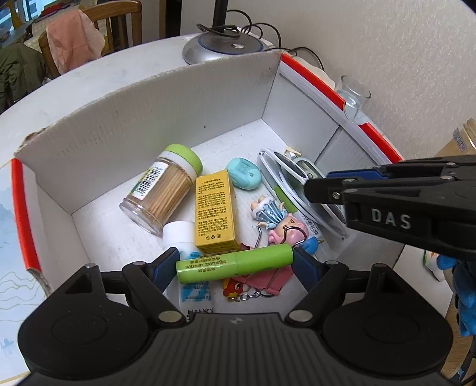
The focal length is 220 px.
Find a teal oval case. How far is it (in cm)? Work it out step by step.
Location: (244, 174)
Edge pixels: (237, 157), (251, 189)
Size in pixels = √((251 − 237)² + (189 − 157)²) = 35 px
Real size ≈ 3.6 cm
Distance = focal length × real size / size in pixels = 220 × 3.6 / 35 = 22.6 cm
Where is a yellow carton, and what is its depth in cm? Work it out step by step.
Location: (213, 211)
Edge pixels: (194, 214), (233, 210)
Size in pixels = √((233 − 194)² + (214 − 210)²) = 39 px
Real size ≈ 3.2 cm
Distance = focal length × real size / size in pixels = 220 × 3.2 / 39 = 18.1 cm
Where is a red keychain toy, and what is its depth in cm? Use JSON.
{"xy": [236, 289], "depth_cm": 18.5}
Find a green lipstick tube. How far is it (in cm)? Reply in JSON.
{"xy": [235, 263], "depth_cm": 13.6}
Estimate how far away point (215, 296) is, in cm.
18.5
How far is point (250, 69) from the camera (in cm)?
20.7
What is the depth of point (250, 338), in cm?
5.1
